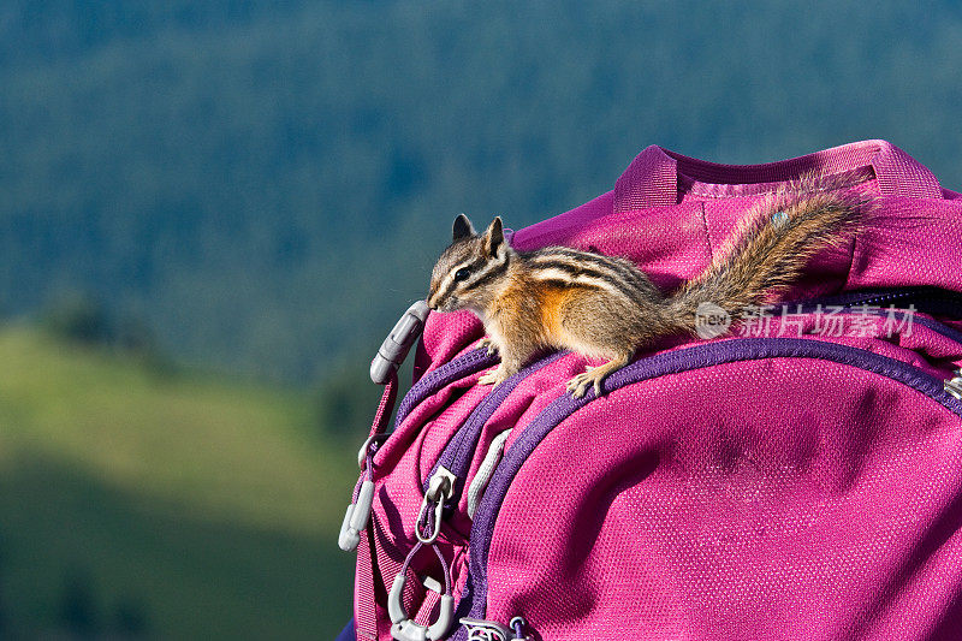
width across the chipmunk at (x=622, y=289): 40mm.
the chipmunk at (x=622, y=289) camera range: 478mm.
